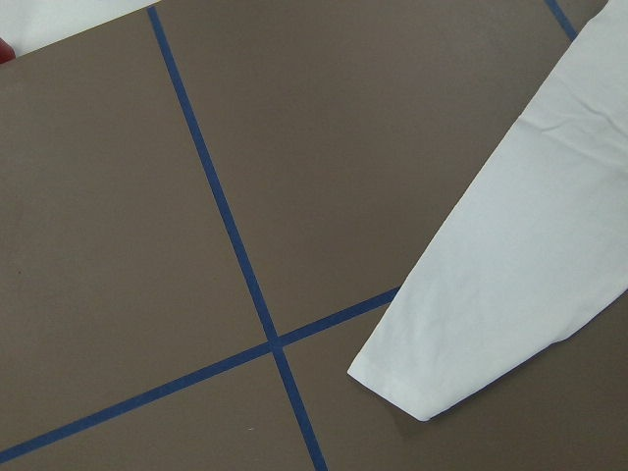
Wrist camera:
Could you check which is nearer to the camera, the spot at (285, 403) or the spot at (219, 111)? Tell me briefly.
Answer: The nearer one is the spot at (285, 403).
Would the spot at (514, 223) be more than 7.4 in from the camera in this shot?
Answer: yes
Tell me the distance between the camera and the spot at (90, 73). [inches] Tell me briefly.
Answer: Estimated at 19.7 in.
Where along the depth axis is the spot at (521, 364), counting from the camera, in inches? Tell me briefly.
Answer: The depth is 15.9 in.
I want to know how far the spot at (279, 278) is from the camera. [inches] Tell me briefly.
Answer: That's 17.1 in.
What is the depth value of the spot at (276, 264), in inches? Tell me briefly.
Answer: I'd say 17.2 in.
